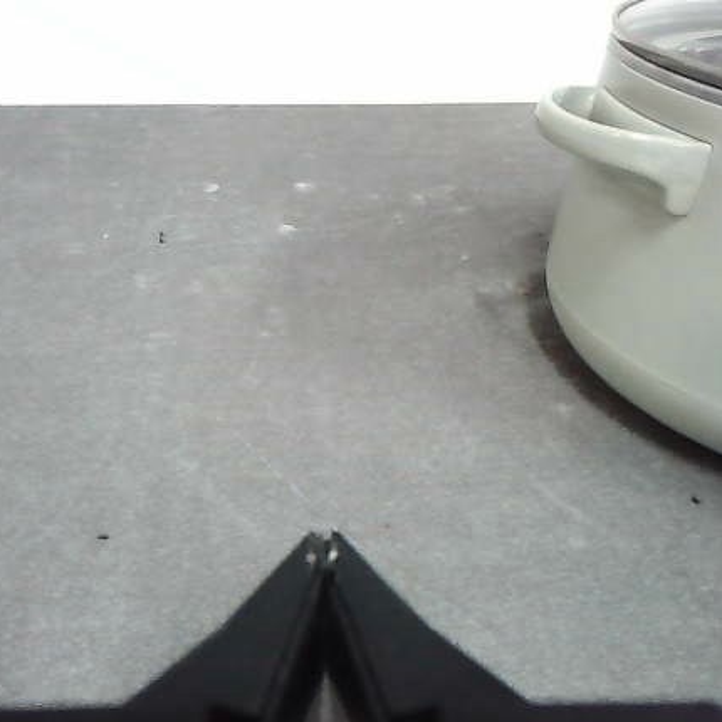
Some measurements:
The gripper is lined up with the pot at (714, 271) once it moves 13.4 cm to the right and 2.2 cm up.
The axial distance from the jaws to the pot at (714, 271) is 14.8 cm.
